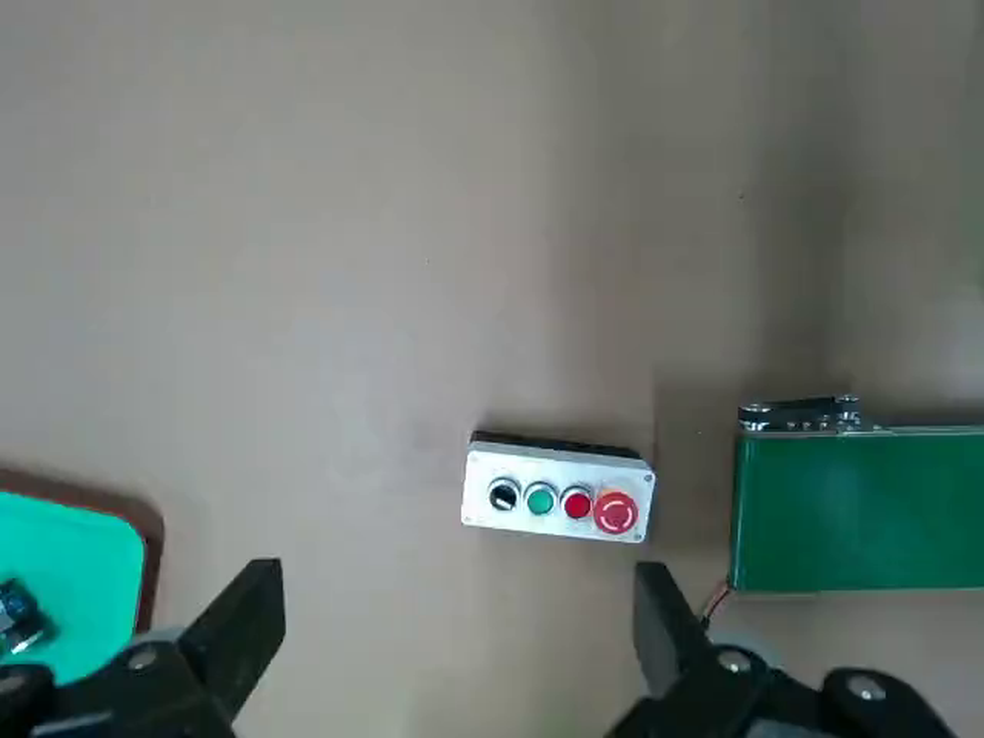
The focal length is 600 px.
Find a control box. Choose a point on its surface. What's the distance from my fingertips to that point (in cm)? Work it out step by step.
Where the fingertips would meet: at (462, 571), depth ≈ 15.6 cm
Control box: at (557, 492), depth ≈ 53.5 cm
Forward = object depth - fingertip depth = 53.5 - 15.6 = 37.9 cm
Right of the fingertips ≈ 6.5 cm
Down from the fingertips ≈ 5.3 cm
Straight-line distance = sqrt(forward^2 + right^2 + down^2) = sqrt(37.9^2 + 6.5^2 + 5.3^2) = 38.8 cm
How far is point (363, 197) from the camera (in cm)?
55.4
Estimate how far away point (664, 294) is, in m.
0.573
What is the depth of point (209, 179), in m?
0.550
